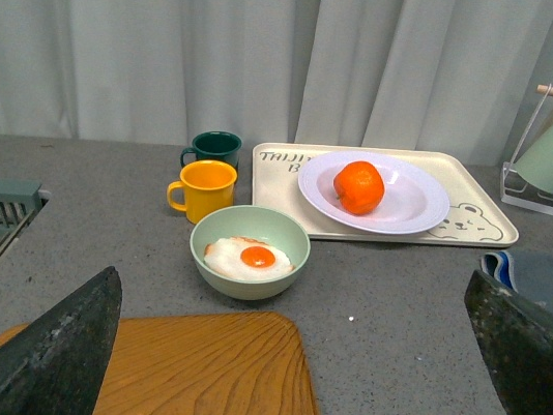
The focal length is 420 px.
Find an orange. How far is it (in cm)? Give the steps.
Pixel: (359, 185)
Edges: (348, 164), (371, 210)
Size in the image = √((371 - 348)² + (210 - 164)²) = 51 px
True size ≈ 7.6 cm
Depth = focal length × true size / size in the image = 420 × 7.6 / 51 = 62.6 cm
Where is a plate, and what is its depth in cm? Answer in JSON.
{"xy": [417, 206], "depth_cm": 62.9}
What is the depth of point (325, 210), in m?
0.578
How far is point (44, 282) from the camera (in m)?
0.468
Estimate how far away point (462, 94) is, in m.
0.696
